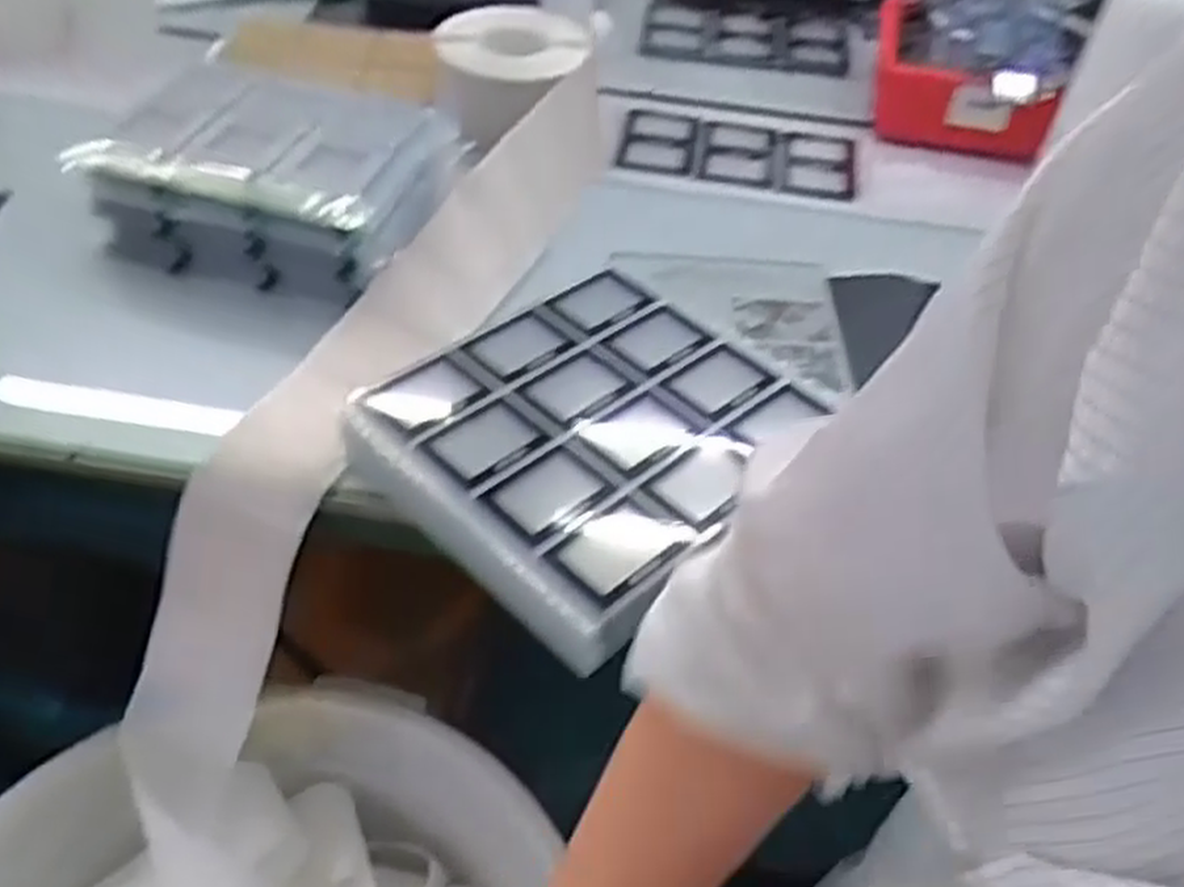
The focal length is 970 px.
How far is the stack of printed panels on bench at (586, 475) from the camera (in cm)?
75.3
